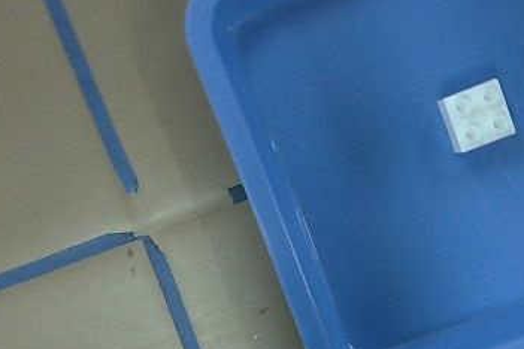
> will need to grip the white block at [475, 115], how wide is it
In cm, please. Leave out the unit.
3.5
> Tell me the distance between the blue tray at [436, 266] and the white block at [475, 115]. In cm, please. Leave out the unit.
9.3
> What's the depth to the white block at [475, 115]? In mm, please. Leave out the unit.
391
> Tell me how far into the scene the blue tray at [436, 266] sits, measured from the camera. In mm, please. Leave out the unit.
421
